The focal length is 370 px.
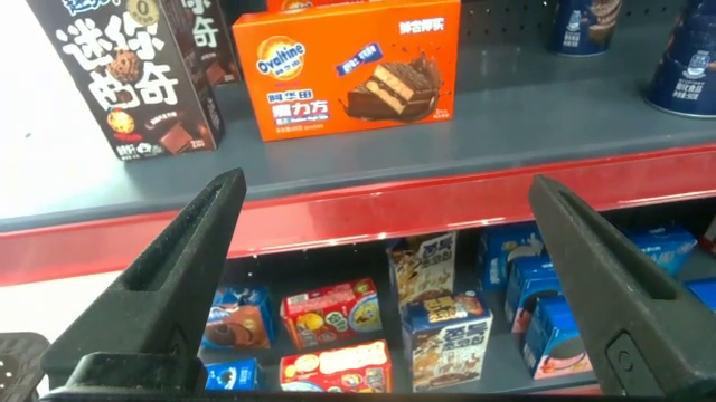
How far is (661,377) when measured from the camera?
0.226 feet

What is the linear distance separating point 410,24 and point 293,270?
516 millimetres

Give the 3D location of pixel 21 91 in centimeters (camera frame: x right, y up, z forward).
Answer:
(-43.0, 14.6, 46.0)

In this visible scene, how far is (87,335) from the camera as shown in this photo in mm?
65

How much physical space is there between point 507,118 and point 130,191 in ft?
1.084

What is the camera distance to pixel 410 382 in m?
0.557

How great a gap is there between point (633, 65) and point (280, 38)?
0.393 metres

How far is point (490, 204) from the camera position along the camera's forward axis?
0.926 feet

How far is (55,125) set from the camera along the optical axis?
40.6 cm

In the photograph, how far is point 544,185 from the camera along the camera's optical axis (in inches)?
4.46

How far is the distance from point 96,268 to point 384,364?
14.52 inches

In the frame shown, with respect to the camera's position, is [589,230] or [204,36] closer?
[589,230]

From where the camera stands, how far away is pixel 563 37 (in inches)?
17.30

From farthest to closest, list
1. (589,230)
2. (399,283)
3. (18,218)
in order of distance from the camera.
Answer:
1. (399,283)
2. (18,218)
3. (589,230)

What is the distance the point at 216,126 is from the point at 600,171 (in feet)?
1.066

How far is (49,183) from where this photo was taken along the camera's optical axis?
0.318 m

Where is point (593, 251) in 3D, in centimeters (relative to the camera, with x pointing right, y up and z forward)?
(5.7, -1.1, 9.0)

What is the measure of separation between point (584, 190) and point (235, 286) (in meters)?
0.541

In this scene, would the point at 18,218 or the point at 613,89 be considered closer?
the point at 18,218

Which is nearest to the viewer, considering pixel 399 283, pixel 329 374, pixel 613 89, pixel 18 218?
pixel 18 218

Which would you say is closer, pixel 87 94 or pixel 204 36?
pixel 87 94

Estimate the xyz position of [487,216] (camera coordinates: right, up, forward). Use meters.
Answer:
(0.097, -0.008, 0.284)

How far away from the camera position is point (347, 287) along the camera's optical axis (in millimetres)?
619
